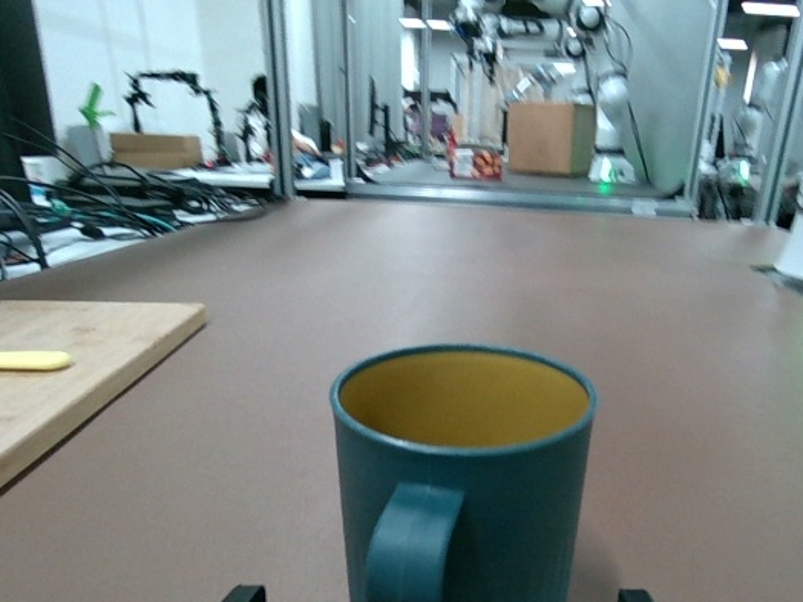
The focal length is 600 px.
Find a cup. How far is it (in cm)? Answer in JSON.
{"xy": [498, 452], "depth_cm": 14.9}
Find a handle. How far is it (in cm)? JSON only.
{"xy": [412, 532], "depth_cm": 13.7}
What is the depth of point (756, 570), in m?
0.254
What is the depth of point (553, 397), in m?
0.209
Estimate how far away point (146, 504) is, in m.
0.278
